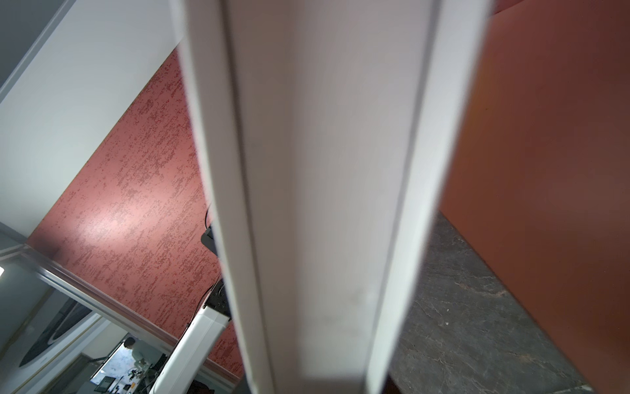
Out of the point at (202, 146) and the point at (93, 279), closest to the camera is the point at (202, 146).
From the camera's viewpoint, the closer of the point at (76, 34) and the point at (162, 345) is the point at (162, 345).
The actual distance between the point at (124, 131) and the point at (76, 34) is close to 270 millimeters.
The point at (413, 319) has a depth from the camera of 584 millimeters.
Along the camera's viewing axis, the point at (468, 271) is 544 millimeters out.
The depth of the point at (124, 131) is 660 millimeters.
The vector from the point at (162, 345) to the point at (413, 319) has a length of 662 millimeters.
